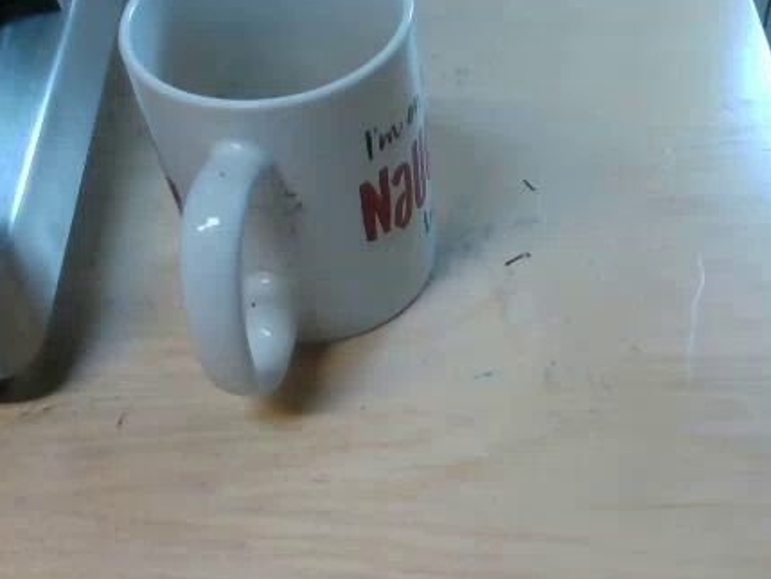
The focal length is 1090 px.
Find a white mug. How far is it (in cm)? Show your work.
Position in the image: (302, 162)
Edges: (175, 197), (429, 172)
Span in pixels = sqrt((429 - 175)^2 + (197 - 172)^2) = 255 px
Actual span: about 7.7 cm
Depth = focal length * actual span / span in pixels = 1090 * 7.7 / 255 = 32.9 cm
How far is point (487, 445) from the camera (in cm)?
33.7
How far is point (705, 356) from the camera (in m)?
0.354
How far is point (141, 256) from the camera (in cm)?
39.0
